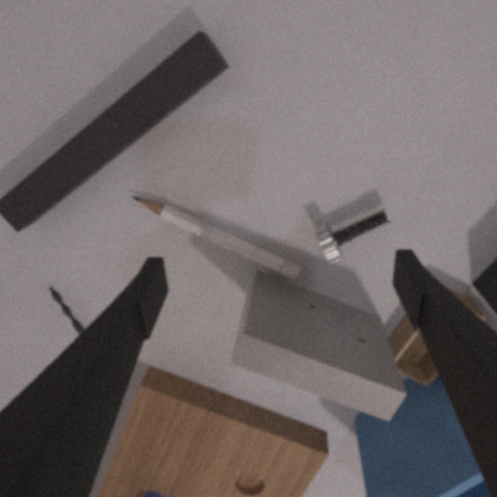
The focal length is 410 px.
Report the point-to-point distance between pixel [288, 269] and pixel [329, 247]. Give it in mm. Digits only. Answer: 41
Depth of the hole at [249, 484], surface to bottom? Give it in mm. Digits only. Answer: 7
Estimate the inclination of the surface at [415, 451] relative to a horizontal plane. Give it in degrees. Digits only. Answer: 90
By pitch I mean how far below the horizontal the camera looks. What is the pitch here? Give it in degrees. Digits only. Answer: 65
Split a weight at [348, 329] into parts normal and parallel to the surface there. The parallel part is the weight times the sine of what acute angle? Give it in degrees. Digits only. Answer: 90
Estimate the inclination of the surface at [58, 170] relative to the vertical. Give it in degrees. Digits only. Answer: 90
